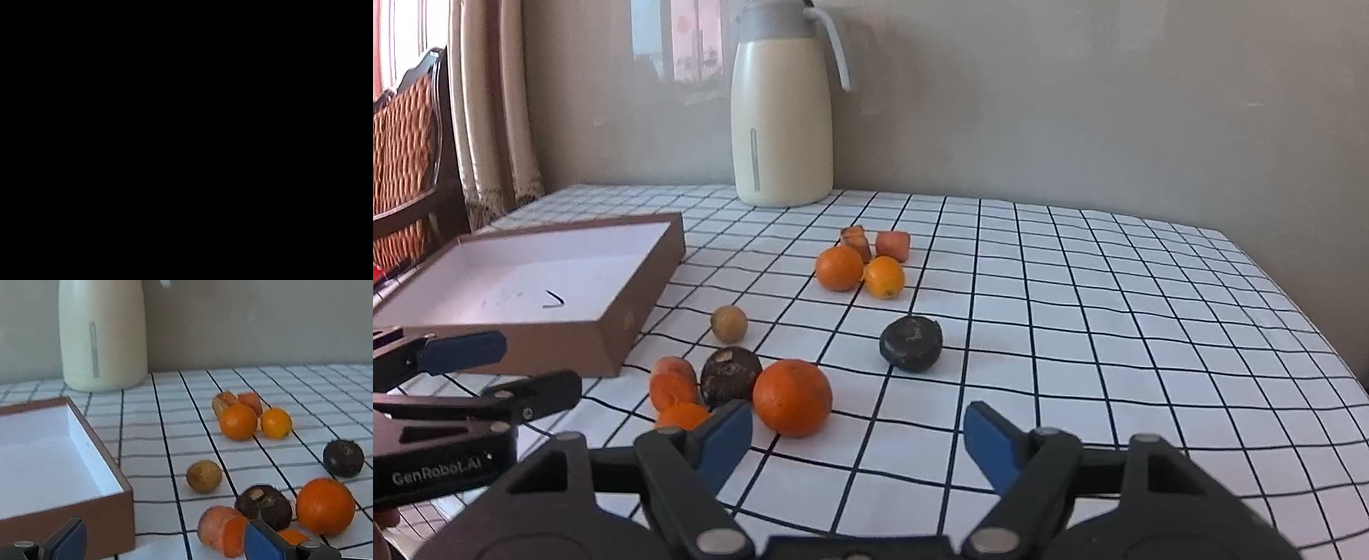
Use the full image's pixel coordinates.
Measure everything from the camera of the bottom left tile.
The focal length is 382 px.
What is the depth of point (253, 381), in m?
0.591
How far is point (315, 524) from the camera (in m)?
0.240
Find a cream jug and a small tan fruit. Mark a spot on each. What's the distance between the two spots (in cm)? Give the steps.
Cream jug: at (103, 302), depth: about 51.2 cm
Small tan fruit: at (203, 476), depth: about 30.0 cm
Offset in the image plane: about 25.0 cm
Depth offset = 51.2 - 30.0 = 21.2 cm
Distance = sqrt(offset in the image plane^2 + depth offset^2) = sqrt(25.0^2 + 21.2^2) = 32.8 cm
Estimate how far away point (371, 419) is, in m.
0.443
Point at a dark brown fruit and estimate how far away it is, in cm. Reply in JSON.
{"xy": [264, 502], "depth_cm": 25.2}
